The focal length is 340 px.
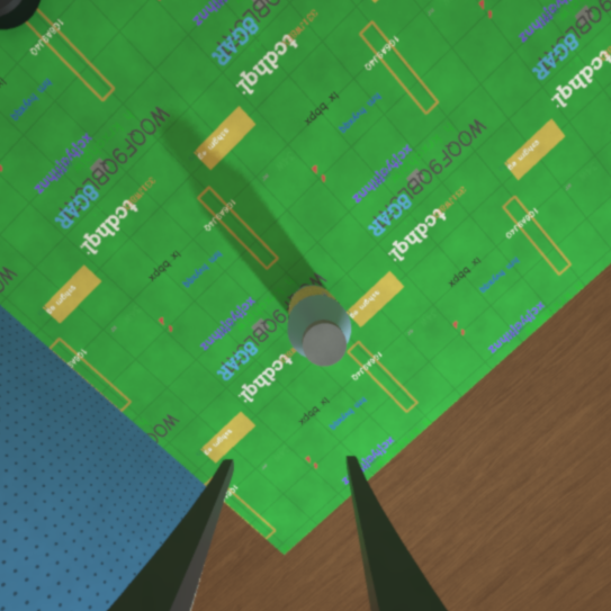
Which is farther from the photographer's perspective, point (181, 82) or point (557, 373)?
point (557, 373)

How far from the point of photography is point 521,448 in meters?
1.443

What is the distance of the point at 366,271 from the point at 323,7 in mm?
277

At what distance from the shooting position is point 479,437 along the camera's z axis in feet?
4.687

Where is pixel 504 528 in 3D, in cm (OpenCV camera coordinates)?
(87.4, 97.4, 149.8)

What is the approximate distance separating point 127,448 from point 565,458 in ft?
5.563

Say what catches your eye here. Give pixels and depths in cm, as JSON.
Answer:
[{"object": "bottle", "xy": [321, 333], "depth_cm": 23.0}]

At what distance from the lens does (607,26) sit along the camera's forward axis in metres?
0.358

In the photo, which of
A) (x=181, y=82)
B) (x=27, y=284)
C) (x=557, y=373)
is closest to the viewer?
(x=181, y=82)

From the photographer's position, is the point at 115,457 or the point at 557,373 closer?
the point at 115,457

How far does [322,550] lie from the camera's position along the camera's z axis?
4.872 feet

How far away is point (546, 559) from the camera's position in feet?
5.019

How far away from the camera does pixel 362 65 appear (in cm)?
35.6

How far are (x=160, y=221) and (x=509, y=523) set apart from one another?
186.0 cm

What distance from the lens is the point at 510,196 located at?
382mm

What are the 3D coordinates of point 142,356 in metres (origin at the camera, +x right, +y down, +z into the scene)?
(-0.188, 0.058, 0.396)

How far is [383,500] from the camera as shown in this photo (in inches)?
57.40

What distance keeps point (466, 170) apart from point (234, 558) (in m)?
1.722
